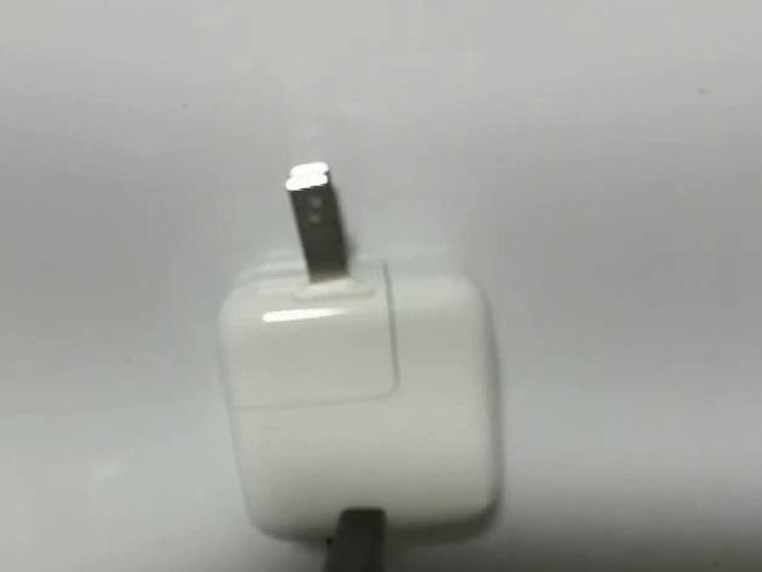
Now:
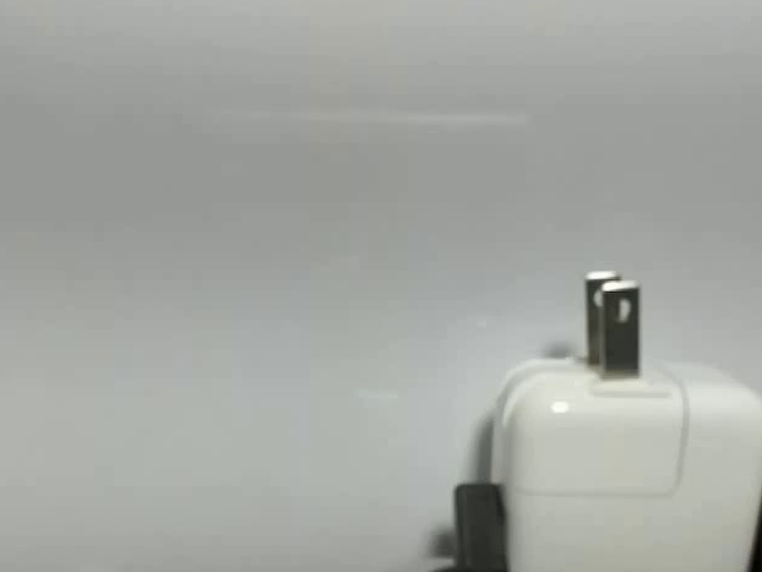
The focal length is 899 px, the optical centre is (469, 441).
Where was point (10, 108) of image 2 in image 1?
out of view
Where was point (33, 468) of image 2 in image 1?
out of view
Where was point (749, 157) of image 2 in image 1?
out of view
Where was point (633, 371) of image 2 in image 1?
moved
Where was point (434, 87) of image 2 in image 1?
out of view
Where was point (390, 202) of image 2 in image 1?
out of view
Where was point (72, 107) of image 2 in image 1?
out of view
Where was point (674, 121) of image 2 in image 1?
out of view
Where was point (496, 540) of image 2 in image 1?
on the gripper
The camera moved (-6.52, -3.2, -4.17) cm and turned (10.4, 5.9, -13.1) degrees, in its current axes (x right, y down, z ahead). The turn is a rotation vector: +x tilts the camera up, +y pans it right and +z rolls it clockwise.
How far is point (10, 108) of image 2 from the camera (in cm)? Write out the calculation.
Match in image 1: out of view, so can't triangulate
Depth by eye: about 16.9 cm
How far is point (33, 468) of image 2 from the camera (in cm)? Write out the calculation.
Match in image 1: out of view, so can't triangulate
Depth by eye: about 18.7 cm
